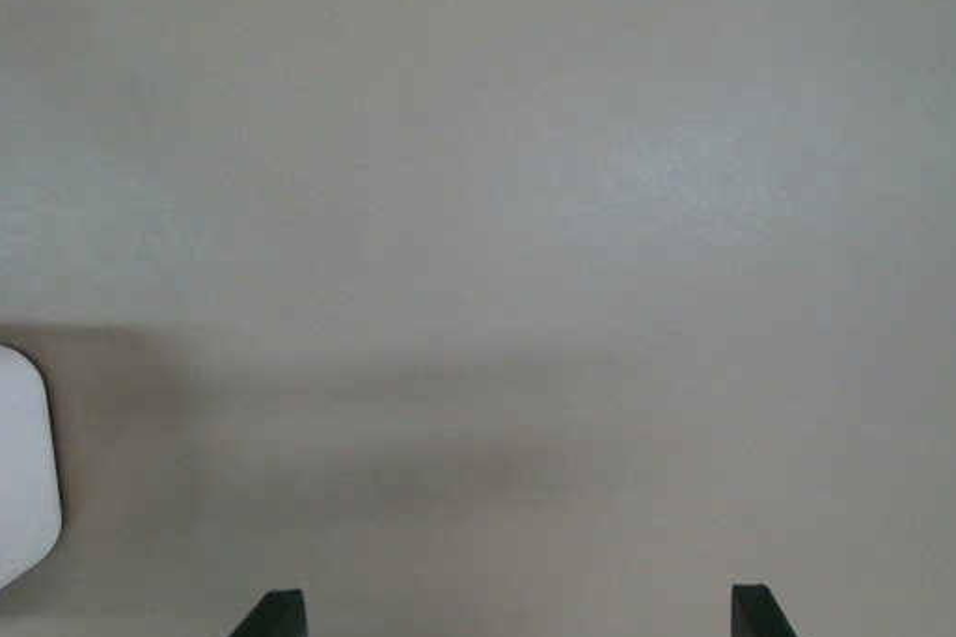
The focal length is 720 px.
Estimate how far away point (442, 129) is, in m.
0.586
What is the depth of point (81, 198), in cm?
59.2
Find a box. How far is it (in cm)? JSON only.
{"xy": [4, 475], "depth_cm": 53.7}
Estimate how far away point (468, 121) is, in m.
0.585
